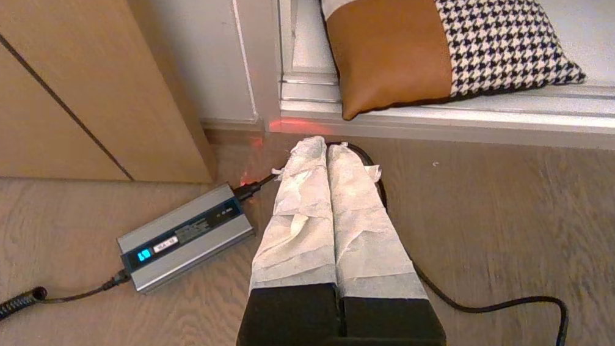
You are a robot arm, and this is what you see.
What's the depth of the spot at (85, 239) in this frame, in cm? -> 73.9 cm.
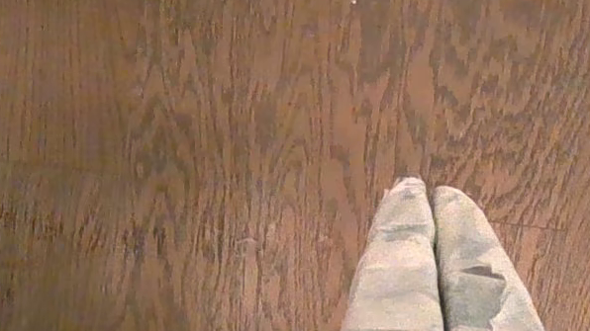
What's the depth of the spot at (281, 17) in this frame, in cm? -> 58.8 cm.
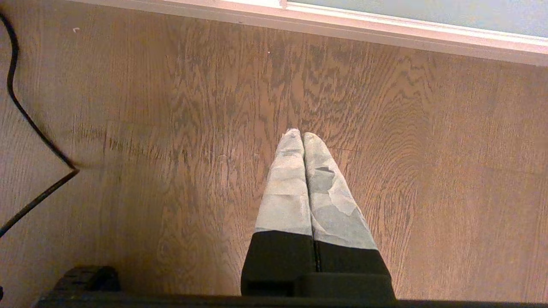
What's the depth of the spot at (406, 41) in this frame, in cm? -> 55.4 cm.
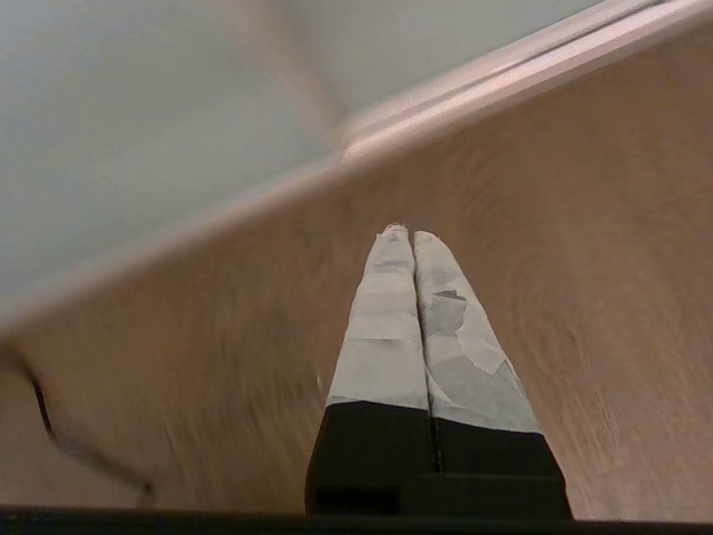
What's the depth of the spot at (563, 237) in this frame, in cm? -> 75.2 cm.
